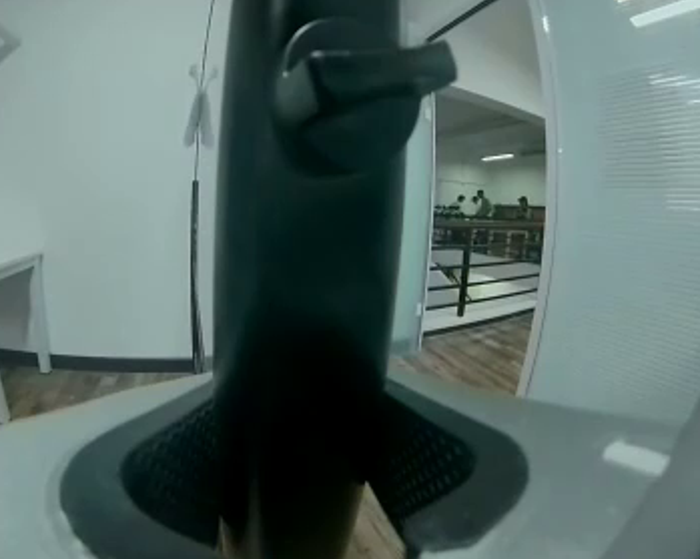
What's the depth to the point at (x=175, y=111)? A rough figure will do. ~1.3m
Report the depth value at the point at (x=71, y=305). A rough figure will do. ~1.3m
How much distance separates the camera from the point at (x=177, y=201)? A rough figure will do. ~1.4m
